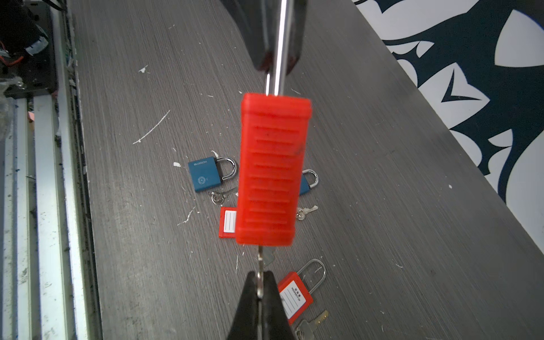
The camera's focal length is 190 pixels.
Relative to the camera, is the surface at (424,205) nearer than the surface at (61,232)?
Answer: No.
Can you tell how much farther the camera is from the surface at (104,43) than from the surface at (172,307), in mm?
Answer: 125 mm.
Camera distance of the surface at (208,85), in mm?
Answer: 364 mm.
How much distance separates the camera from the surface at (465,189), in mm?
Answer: 389 mm.
